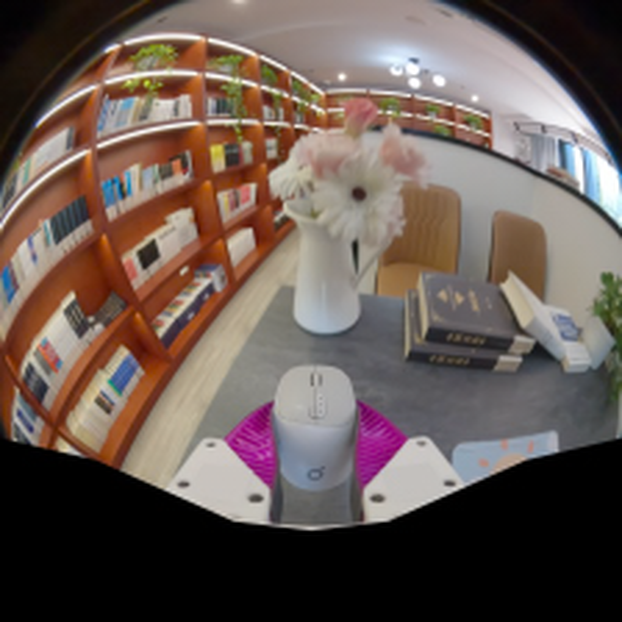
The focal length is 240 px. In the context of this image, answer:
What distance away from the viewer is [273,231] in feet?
7.910

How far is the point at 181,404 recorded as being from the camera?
115.5cm

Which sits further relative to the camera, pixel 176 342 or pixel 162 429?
pixel 176 342

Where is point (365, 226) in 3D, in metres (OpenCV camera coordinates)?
(0.065, -0.102, 0.277)

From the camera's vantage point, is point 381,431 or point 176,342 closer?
point 381,431

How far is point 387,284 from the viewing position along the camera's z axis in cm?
102.9

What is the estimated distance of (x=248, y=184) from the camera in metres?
2.064

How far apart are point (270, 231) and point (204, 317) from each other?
4.021 ft

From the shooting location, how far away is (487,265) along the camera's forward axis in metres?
1.163

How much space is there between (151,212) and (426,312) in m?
1.600

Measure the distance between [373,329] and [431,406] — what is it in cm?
18.2

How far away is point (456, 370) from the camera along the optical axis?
13.58 inches

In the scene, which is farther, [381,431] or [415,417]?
[415,417]

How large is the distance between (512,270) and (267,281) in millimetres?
1799

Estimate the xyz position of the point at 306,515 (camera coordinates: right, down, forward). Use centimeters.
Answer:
(-0.6, 23.6, 20.2)

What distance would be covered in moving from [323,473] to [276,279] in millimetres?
2027

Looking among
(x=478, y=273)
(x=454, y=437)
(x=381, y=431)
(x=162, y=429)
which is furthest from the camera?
(x=478, y=273)

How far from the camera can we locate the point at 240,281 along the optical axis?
1955 mm

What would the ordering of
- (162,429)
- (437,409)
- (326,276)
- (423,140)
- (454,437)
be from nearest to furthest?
(454,437) < (437,409) < (326,276) < (423,140) < (162,429)

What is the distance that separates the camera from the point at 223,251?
5.492 feet

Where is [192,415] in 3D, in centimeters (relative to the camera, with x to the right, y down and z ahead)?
(-64.0, 56.6, 110.9)

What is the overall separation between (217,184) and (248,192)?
0.311 meters

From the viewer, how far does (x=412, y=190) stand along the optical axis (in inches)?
39.41
